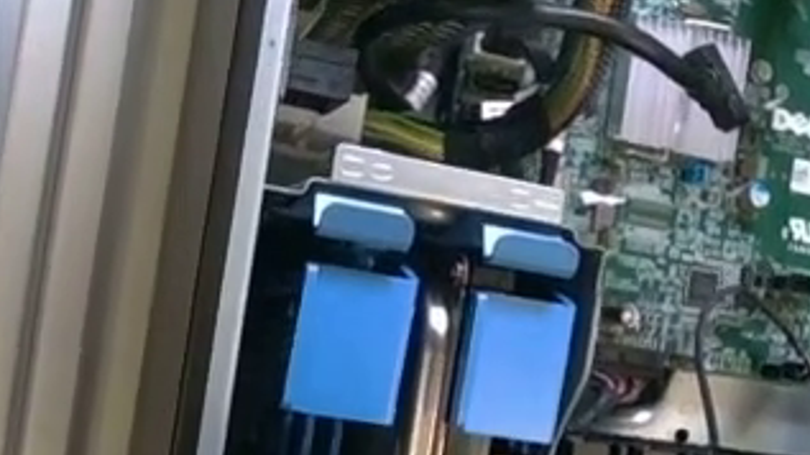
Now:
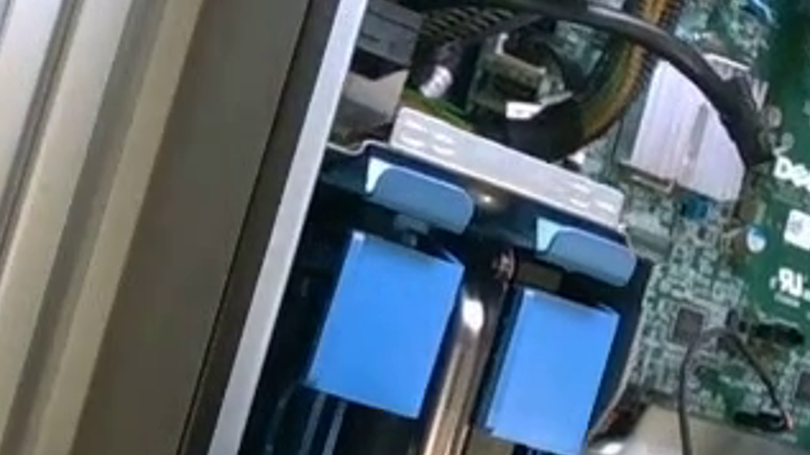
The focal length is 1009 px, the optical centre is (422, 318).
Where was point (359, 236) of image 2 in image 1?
[313, 267]
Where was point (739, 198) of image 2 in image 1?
[738, 156]
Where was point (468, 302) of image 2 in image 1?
[434, 309]
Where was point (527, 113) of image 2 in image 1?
[500, 111]
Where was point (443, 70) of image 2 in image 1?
[427, 74]
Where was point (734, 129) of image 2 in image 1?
[702, 98]
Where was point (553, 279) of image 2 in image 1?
[507, 280]
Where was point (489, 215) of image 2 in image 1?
[440, 227]
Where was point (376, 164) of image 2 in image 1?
[322, 199]
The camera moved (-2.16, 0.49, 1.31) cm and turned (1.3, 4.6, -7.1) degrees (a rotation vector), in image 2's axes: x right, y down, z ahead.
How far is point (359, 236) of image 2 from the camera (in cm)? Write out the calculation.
Match in image 1: (313, 267)
Lens distortion: small
Without the rotation = (313, 267) rotated by (-1.3, -4.6, 7.1) degrees = (236, 271)
Shift in x = 236 − 359 = -123 px
Pixels from centre = 236 − 422 = -186 px
Depth = (focal length × move right − pixels from centre × move ahead) / shift = (1009 × (-2.16) − (-186) × 1.31) / (-123) = (-2179.44 − (-243.66)) / (-123) = -1935.78 / (-123) = 15.7 cm
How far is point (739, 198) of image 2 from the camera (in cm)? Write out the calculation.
Match in image 1: (738, 156)
Lens distortion: small
Without the rotation = (738, 156) rotated by (-1.3, -4.6, 7.1) degrees = (666, 217)
Shift in x = 666 − 739 = -73 px
Pixels from centre = 666 − 422 = 244 px
Depth = (focal length × move right − pixels from centre × move ahead) / shift = (1009 × (-2.16) − 244 × 1.31) / (-73) = (-2179.44 − 319.64) / (-73) = -2499.08 / (-73) = 34.2 cm
